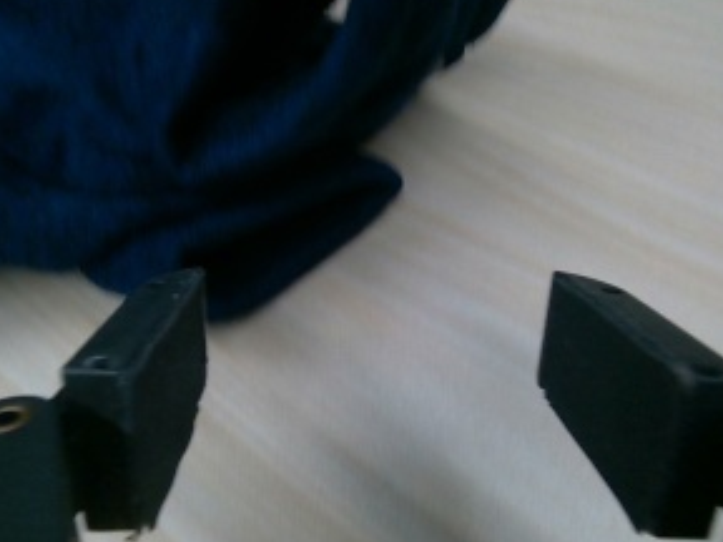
pixel (488, 475) depth (from camera) = 14 centimeters
straight-line distance pixel (415, 410) to pixel (407, 334) = 2 centimeters
pixel (498, 513) camera range = 14 centimeters
depth at pixel (415, 410) = 15 centimeters
far object pixel (706, 171) vs pixel (407, 334) = pixel (706, 171)
pixel (498, 106) z distance from camera = 21 centimeters
pixel (89, 28) distance from viewpoint = 15 centimeters
